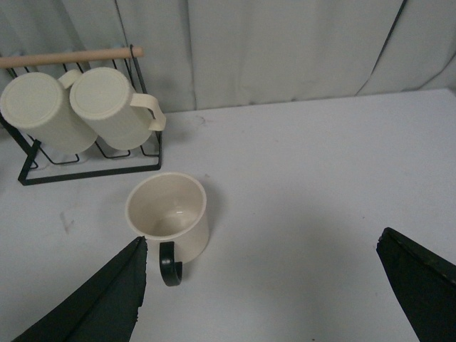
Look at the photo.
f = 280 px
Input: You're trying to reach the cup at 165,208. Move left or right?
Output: Left.
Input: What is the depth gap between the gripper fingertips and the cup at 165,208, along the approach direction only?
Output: Around 9.7 inches.
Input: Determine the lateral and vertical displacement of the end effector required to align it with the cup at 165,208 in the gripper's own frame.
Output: Left 3.8 inches, down 6.8 inches.
